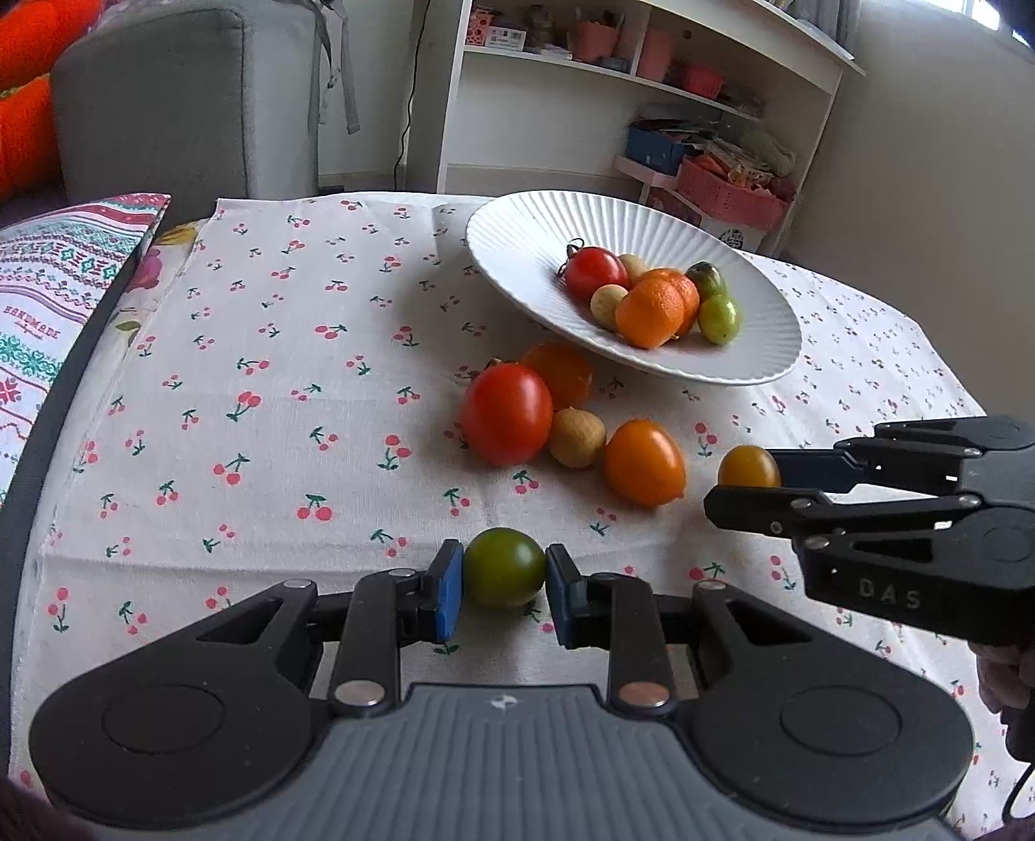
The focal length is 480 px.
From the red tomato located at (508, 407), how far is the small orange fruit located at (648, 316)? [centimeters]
About 9.4 centimeters.
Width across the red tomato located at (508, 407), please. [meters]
It measures about 0.036 meters.
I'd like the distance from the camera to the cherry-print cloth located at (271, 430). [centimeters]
Around 19.6 centimeters.
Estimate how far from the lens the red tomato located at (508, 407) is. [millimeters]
I'd say 186 millimeters.
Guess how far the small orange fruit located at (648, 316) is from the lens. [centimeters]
Somewhere near 22.6 centimeters.
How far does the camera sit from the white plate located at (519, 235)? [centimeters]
That's 28.7 centimeters.
